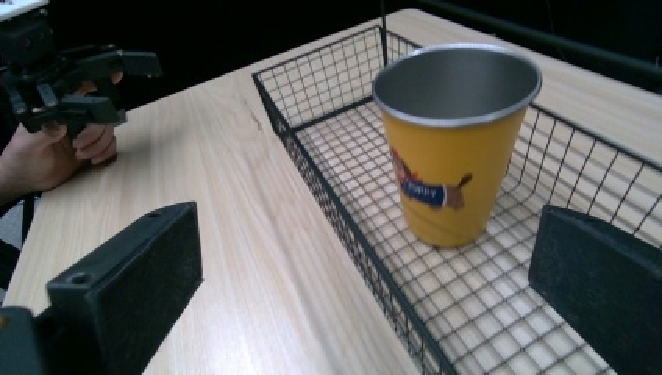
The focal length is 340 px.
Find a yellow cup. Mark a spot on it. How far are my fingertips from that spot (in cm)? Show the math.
Where the fingertips would meet: pixel (357, 207), depth ≈ 11.2 cm
Yellow cup: pixel (453, 94), depth ≈ 22.8 cm
Forward = object depth - fingertip depth = 22.8 - 11.2 = 11.6 cm
Right of the fingertips ≈ 7.4 cm
Down from the fingertips ≈ -6.9 cm
Straight-line distance = √(forward² + right² + down²) = √(11.6² + 7.4² + (-6.9)²) = 15.4 cm
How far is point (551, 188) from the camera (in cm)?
25.9
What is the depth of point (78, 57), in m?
0.357
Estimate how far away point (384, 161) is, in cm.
32.0
